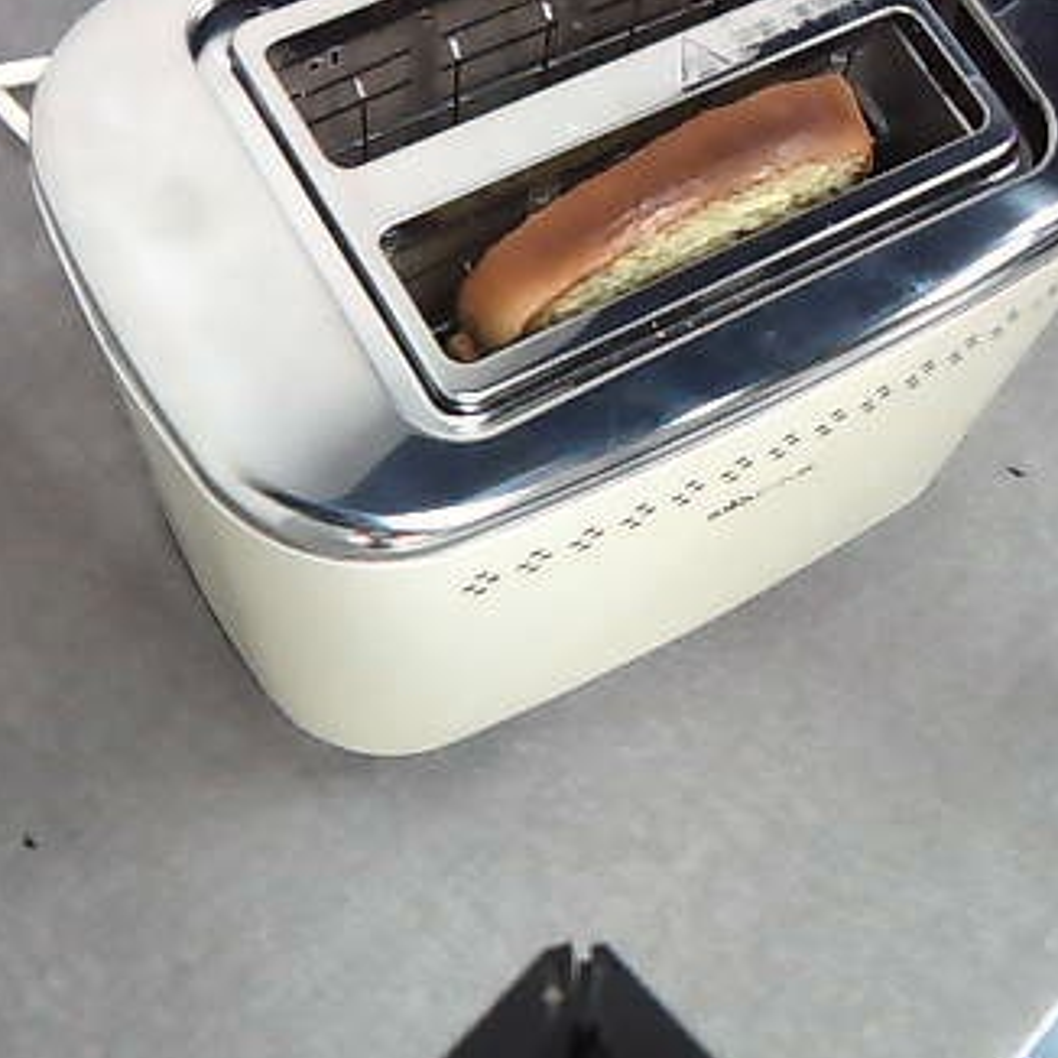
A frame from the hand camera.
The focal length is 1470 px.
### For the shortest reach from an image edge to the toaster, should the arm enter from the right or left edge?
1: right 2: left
2

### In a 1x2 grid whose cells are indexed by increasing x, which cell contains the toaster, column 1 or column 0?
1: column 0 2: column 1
1

